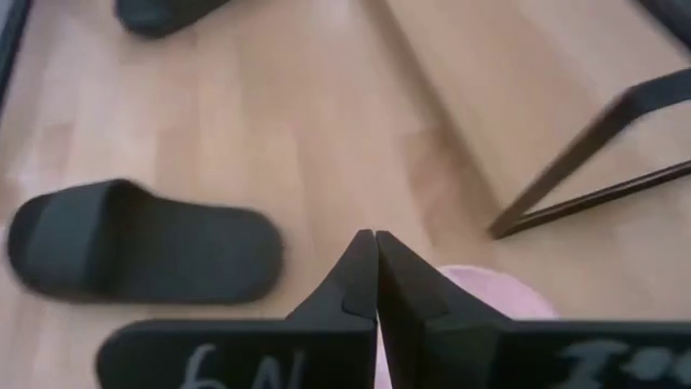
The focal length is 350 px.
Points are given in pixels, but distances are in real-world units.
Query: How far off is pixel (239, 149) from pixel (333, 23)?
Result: 19 cm
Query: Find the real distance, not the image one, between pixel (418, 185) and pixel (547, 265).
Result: 12 cm
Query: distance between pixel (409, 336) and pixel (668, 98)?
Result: 13 cm
